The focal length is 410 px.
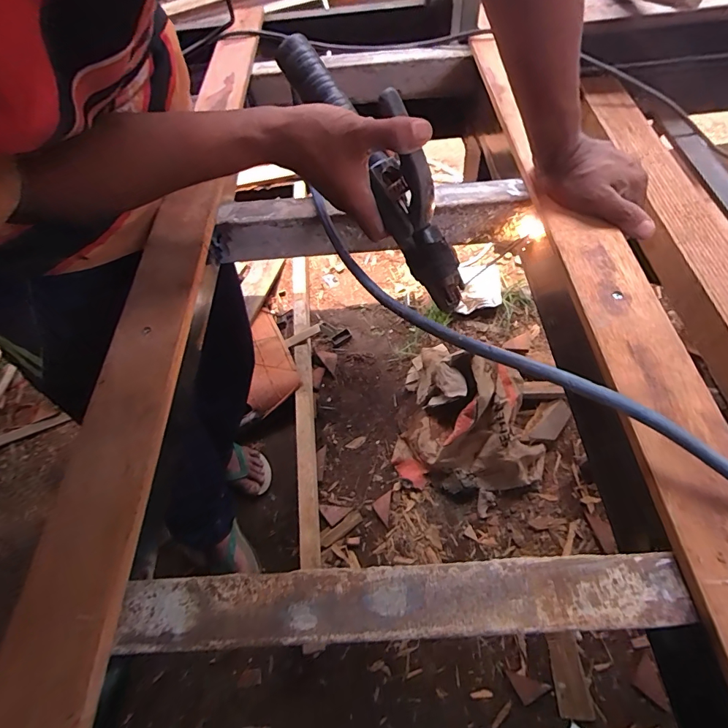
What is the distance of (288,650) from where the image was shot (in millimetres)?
853

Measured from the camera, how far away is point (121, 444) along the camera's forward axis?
0.300 metres

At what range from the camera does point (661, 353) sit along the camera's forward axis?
1.048 ft

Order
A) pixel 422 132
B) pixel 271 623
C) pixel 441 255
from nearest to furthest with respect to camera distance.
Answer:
pixel 271 623
pixel 422 132
pixel 441 255

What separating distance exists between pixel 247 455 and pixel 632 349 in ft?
2.930

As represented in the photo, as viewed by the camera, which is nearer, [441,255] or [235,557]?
[441,255]

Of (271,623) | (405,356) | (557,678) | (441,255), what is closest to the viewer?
(271,623)

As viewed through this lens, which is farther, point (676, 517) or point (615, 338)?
point (615, 338)

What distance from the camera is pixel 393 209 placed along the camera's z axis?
37.3 centimetres

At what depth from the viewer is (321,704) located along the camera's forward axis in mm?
804

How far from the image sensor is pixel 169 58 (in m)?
0.421

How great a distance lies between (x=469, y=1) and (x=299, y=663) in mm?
1211

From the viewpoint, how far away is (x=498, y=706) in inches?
30.33

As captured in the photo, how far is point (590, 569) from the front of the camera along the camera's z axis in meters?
0.256

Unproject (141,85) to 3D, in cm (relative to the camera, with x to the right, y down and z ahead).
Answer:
(-21.6, -27.0, 39.8)

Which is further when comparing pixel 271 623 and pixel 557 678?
pixel 557 678

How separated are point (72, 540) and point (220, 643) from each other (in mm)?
120

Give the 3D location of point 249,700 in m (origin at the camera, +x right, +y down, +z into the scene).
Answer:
(-0.223, 0.655, 0.797)

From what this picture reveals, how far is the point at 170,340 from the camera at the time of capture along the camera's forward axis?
34.9cm

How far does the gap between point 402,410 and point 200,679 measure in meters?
0.742

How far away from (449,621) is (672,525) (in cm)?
15.2

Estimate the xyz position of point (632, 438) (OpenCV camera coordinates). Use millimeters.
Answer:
(190, 52, 289)

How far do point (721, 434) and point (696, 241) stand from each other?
31.5 centimetres
